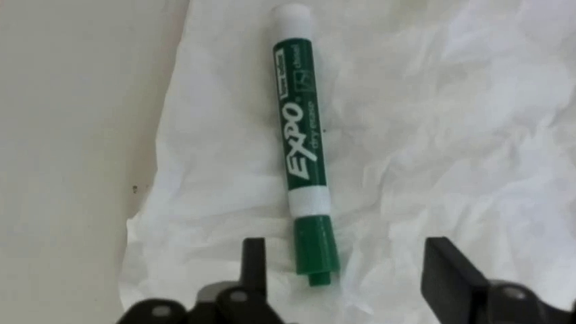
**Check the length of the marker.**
0.118 m.

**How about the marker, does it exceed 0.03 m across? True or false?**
False.

